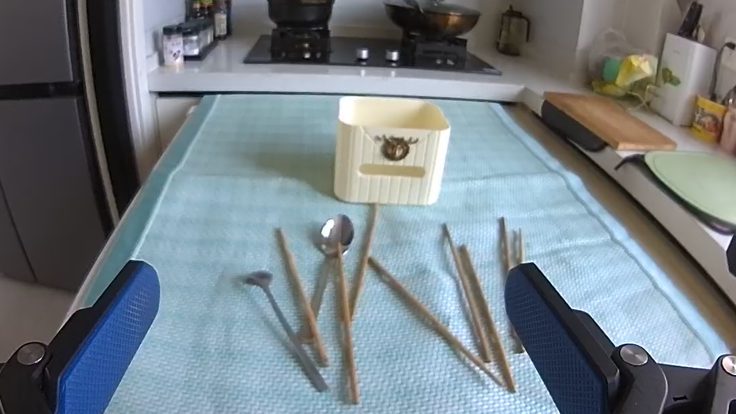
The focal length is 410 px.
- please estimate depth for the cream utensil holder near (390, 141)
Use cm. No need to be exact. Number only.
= 57
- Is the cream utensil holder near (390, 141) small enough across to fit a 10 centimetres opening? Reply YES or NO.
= NO
